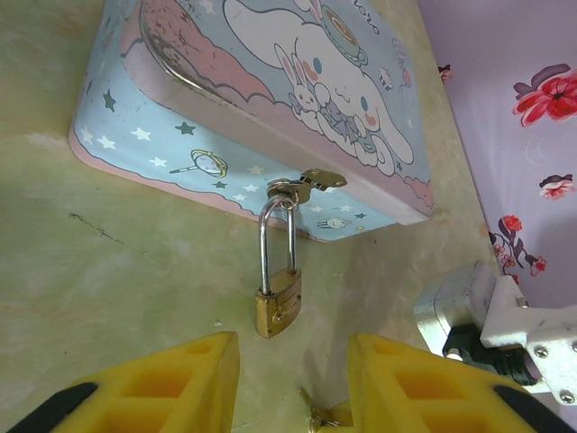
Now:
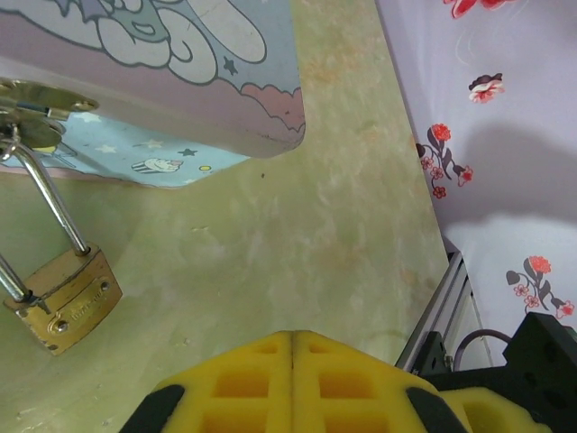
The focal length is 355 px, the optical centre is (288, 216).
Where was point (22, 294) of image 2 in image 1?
[267, 290]
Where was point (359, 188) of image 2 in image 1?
[442, 264]
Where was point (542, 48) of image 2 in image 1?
out of view
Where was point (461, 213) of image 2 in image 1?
[534, 302]
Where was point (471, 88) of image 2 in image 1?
[541, 186]
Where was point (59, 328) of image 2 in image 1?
[278, 318]
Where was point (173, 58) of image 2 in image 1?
[378, 161]
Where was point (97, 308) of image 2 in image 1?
[292, 312]
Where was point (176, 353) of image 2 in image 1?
[321, 362]
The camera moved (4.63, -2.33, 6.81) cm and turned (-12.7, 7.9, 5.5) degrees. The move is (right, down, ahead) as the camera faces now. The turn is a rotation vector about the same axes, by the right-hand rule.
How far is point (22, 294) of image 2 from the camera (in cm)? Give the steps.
Same point in image 1: (267, 290)
Lens distortion: small
Corrected for the turn = (267, 290) rotated by (12.7, -7.9, -5.5) degrees = (221, 215)
Disparity in x = 221 - 22 = 199 px
Pixels from centre = 221 - 288 = -67 px
Depth = (focal length × move right - pixels from centre × move ahead) / disparity = (355 × 4.63 - (-67) × 6.81) / 199 = (1643.65 - (-456.27)) / 199 = 2099.92 / 199 = 10.6 cm
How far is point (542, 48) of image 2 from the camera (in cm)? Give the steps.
Same point in image 1: out of view, so can't triangulate
Estimated depth ≈ 45.7 cm
